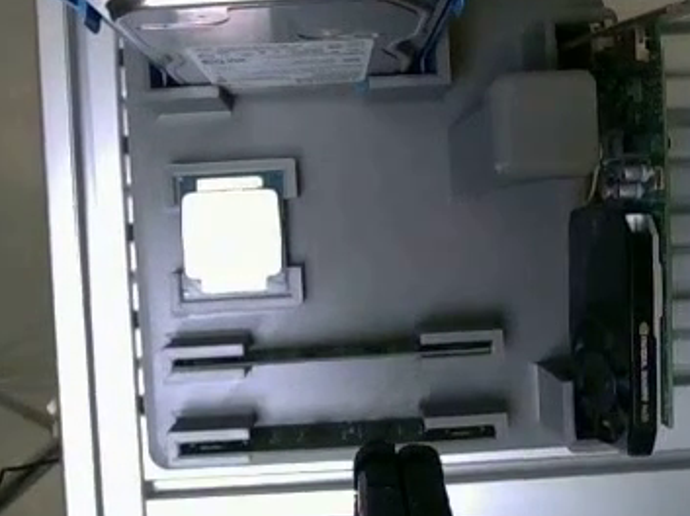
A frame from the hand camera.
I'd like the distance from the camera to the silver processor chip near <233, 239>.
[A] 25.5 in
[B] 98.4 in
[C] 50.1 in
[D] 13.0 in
[D]
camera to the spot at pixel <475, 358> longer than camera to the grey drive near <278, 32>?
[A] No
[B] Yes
[B]
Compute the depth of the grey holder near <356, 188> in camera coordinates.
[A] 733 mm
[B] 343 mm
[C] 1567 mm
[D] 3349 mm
[B]
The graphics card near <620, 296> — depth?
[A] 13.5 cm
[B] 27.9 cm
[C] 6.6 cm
[B]
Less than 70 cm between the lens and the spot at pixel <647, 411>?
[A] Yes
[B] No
[A]
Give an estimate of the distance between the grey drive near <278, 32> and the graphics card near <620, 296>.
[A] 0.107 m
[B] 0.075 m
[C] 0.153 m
[C]
